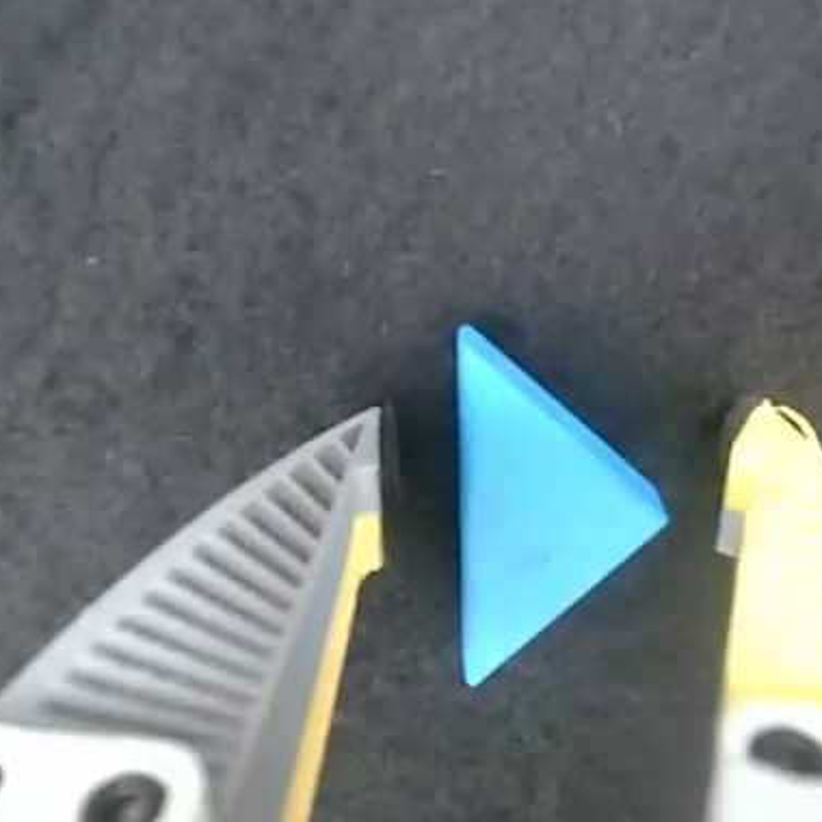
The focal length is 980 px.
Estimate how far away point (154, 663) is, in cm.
8.3
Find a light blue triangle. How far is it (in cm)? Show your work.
Location: (535, 507)
Endpoints: (459, 505), (661, 501)
Apparent size = √((661 − 459)² + (505 − 501)²) = 202 px
True size ≈ 2.3 cm
Distance = focal length × true size / apparent size = 980 × 2.3 / 202 = 11.2 cm
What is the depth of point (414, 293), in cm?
10.7
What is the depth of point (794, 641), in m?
0.085
